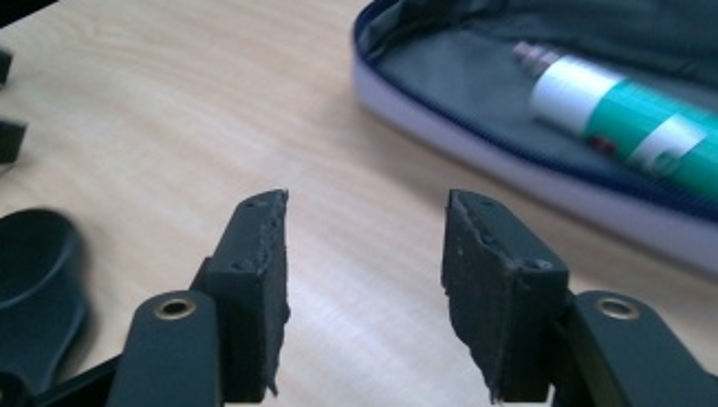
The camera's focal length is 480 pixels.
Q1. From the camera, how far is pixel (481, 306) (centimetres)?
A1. Roughly 8.2 centimeters.

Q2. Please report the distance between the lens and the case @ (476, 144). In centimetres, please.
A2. Roughly 17.5 centimeters.

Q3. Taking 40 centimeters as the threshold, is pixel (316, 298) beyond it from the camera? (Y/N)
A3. N.

